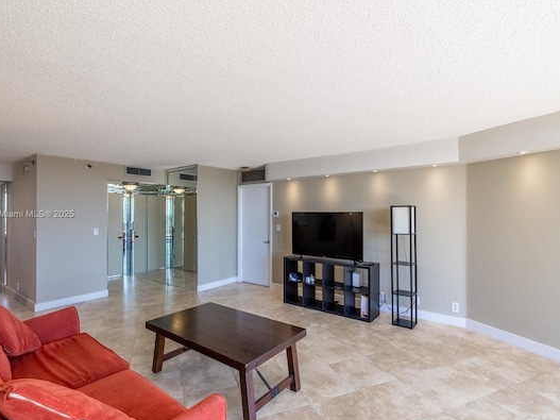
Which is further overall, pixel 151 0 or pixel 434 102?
pixel 434 102

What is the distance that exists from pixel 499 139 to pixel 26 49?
4.12m

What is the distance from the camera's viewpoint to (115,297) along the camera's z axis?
5186 mm

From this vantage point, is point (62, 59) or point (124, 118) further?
point (124, 118)

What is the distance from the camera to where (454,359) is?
2.99 m

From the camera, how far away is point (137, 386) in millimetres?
1743

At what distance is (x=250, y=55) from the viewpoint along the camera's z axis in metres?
1.77

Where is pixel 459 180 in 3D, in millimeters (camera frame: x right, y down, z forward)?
(2328, -383, 3918)

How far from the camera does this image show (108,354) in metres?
2.13

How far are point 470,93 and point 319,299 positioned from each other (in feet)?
11.9

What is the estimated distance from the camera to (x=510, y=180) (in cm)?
345

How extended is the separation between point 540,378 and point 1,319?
4.32 meters

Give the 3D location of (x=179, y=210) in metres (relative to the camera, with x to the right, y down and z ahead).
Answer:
(-2.32, 0.01, 6.90)

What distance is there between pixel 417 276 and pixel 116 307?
449 centimetres

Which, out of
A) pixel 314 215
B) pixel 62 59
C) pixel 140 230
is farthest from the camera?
pixel 140 230

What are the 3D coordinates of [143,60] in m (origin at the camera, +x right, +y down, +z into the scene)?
(-0.81, -0.89, 1.81)

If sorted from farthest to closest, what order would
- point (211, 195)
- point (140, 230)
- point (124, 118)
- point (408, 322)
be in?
point (140, 230), point (211, 195), point (408, 322), point (124, 118)

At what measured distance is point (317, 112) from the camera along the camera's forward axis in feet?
9.02

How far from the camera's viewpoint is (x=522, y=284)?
3338 millimetres

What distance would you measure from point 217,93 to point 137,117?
3.37 feet

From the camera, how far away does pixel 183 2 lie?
1.33m

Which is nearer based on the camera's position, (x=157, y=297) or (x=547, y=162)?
(x=547, y=162)

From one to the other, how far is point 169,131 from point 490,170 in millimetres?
3780
